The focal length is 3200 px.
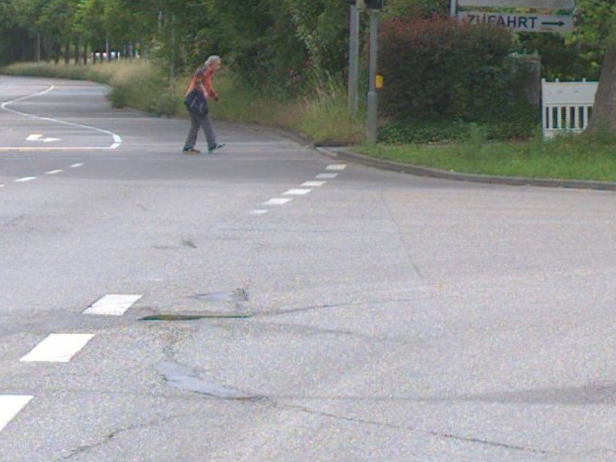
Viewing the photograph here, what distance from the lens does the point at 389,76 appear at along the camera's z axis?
55.5 meters

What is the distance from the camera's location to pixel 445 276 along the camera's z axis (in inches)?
899

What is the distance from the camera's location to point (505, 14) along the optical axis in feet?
181

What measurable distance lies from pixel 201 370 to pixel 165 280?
20.9 feet

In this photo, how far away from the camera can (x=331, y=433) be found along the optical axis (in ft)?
43.4

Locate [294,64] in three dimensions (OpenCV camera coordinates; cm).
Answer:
(-31, -400, 7766)

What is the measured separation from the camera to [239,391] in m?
14.7

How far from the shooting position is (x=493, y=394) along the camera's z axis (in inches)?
581

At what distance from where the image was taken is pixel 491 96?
2114 inches

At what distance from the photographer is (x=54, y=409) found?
13.9 metres

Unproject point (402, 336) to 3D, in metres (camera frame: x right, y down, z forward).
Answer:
(0.52, 0.57, 17.51)

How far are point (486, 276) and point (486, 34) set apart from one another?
31.1m

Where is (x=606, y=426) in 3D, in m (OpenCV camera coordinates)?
(1.25, 0.82, 13.52)

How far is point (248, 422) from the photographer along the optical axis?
13.6 meters
